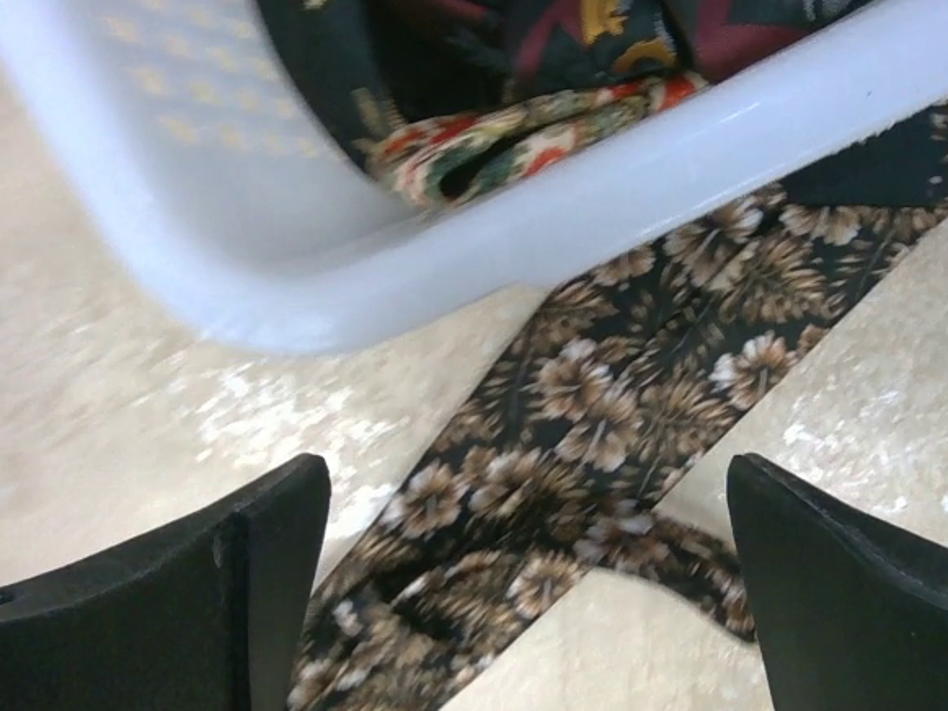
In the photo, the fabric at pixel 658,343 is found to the right of the gripper.
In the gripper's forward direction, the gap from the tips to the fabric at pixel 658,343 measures 67 millimetres.
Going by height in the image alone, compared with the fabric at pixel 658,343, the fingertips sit lower.
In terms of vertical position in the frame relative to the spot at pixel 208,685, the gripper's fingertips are further up.
